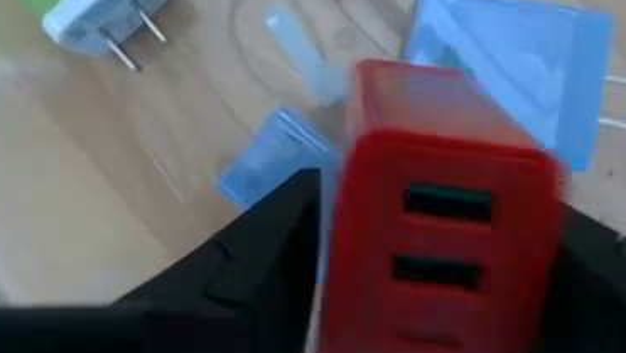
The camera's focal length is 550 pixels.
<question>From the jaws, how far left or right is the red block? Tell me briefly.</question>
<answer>0.2 cm right.</answer>
